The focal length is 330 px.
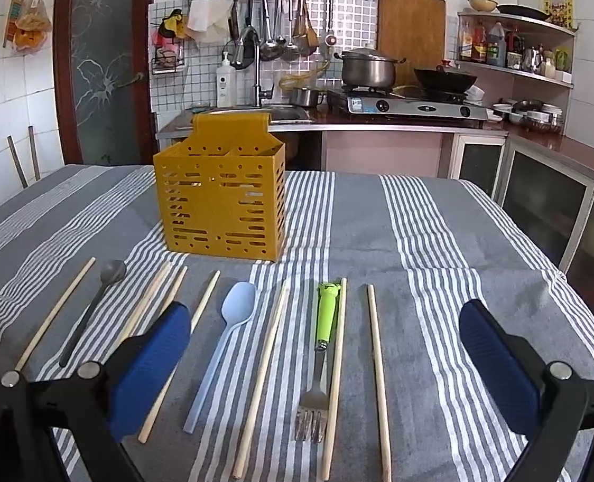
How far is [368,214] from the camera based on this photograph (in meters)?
0.494

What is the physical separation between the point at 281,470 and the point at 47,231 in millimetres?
507

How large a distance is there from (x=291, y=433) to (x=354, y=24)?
177.5 centimetres

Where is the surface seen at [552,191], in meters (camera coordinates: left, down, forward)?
(-1.077, -0.180, 1.054)

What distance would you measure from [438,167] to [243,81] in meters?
1.033

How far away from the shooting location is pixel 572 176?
0.905m

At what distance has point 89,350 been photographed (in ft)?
0.845

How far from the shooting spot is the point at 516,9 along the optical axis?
1.128m

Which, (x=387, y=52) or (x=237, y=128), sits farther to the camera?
(x=387, y=52)

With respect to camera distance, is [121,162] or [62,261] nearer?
[62,261]

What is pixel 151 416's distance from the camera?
20.9 cm

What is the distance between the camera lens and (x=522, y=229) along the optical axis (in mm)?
1293

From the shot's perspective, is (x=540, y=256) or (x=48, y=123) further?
(x=48, y=123)

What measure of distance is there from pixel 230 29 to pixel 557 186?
1644 mm

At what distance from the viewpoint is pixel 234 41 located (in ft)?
4.451

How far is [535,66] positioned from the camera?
1.215m

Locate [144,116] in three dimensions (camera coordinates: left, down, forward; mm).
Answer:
(838, -641, 1522)

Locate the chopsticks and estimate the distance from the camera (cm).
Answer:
[379, 383], 23.8 cm
